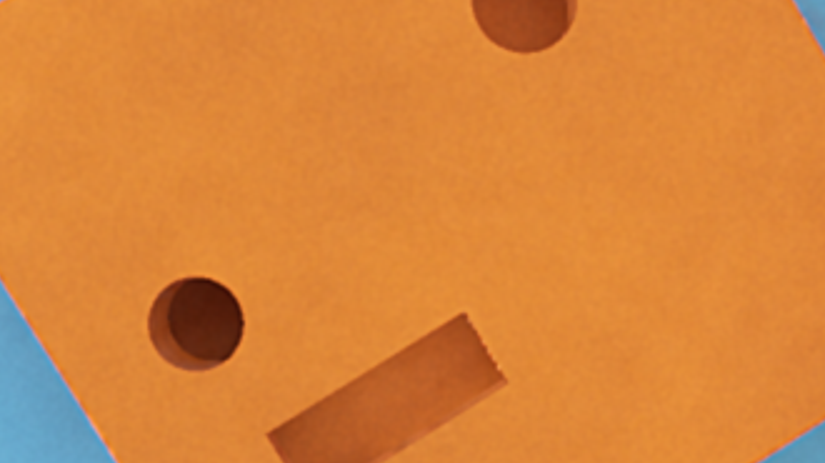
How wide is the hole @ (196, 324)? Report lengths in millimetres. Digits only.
10
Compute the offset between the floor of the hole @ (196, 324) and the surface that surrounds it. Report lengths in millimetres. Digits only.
14
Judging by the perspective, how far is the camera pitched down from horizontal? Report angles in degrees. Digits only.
88
